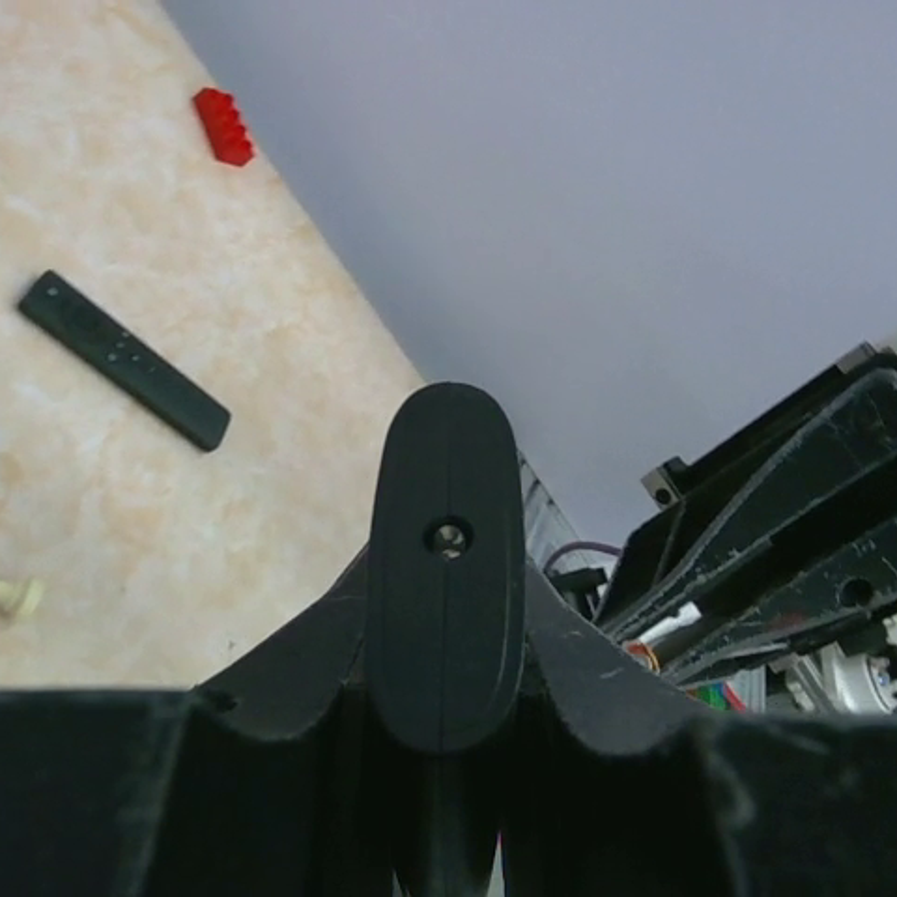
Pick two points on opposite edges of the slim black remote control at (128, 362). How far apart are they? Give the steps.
Actual span ≈ 14.8 cm
Edge pixels: (32, 288), (223, 436)
Apparent span = sqrt((223 - 32)^2 + (436 - 288)^2) = 242 px
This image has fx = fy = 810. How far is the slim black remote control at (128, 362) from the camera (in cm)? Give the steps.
Depth = focal length * actual span / apparent span = 810 * 14.8 / 242 = 49.5 cm
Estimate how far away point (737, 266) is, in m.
0.742
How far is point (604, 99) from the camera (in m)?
0.709
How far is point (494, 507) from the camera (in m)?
0.081
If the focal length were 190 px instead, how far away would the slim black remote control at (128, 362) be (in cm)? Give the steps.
Depth = focal length * actual span / apparent span = 190 * 14.8 / 242 = 11.6 cm
